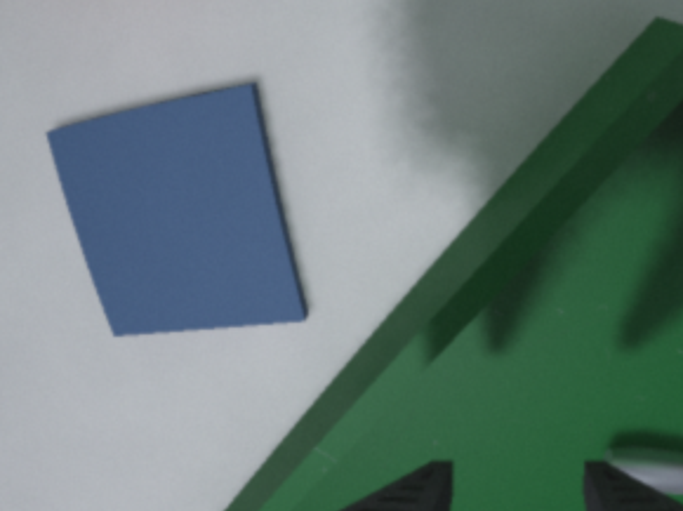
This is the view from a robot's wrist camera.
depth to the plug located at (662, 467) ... 14.8 centimeters
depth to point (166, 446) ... 19.7 centimeters
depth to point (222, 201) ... 15.2 centimeters
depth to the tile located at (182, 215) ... 15.6 centimeters
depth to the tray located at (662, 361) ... 14.6 centimeters
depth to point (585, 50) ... 12.4 centimeters
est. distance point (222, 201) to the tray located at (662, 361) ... 11.5 centimeters
